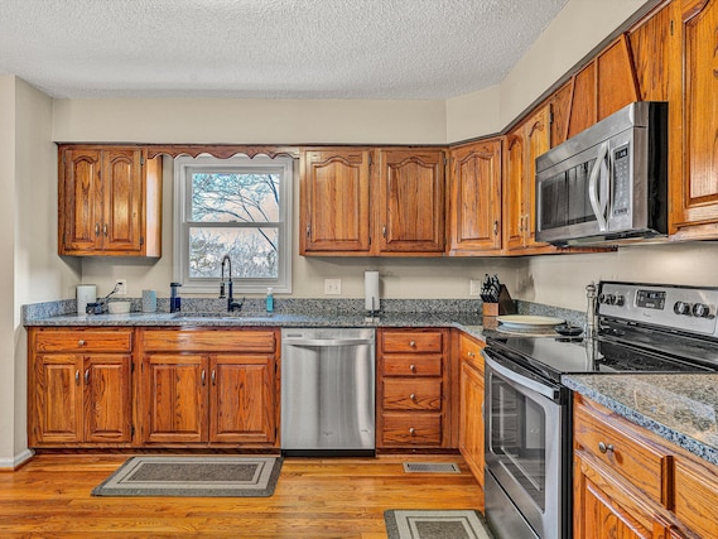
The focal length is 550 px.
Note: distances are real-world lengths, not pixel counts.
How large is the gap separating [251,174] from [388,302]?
1.40 metres

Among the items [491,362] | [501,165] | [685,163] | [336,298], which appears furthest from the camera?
[336,298]

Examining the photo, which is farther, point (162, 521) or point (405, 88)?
point (405, 88)

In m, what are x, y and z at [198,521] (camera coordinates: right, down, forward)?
(-0.77, 1.21, 2.66)

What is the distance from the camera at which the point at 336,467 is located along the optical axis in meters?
3.35

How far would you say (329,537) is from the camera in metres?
2.51

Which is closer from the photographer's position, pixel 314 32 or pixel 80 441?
pixel 314 32

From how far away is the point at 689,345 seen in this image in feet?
5.98

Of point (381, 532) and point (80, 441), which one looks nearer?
point (381, 532)

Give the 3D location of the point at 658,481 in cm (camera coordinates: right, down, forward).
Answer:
(66, 46, 120)

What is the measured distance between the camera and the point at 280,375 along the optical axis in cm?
349

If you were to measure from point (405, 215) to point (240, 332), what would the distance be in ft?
4.42

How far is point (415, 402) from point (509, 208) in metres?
1.33

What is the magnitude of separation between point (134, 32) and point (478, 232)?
2.27 metres

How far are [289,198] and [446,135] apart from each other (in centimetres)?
123

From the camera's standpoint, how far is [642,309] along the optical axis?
2.14 metres

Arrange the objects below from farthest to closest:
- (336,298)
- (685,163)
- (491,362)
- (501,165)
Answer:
1. (336,298)
2. (501,165)
3. (491,362)
4. (685,163)

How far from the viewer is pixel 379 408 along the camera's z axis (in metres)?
3.48

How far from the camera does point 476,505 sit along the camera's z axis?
283 centimetres

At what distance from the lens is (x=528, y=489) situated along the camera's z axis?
2001 mm

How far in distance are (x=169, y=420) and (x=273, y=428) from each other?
0.66m

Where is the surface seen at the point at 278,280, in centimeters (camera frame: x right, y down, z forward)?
(-60, 8, 412)

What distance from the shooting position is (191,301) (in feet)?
13.4
